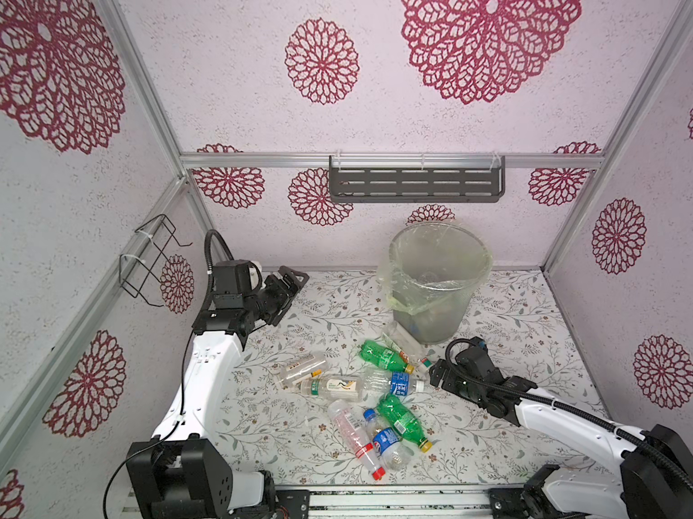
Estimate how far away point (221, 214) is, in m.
1.099
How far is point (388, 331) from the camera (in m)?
1.038
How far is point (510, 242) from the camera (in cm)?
120.1
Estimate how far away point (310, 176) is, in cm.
100.4
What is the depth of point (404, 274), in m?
0.836
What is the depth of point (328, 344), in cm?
103.6
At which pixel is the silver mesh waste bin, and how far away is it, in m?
(436, 273), 1.014 m
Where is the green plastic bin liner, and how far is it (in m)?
(426, 267), 0.991 m
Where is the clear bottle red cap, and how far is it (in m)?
(349, 421), 0.827 m
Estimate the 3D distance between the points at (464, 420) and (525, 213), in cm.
69.8
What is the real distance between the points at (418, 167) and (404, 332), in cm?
47.4
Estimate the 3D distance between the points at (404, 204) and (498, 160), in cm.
30.1
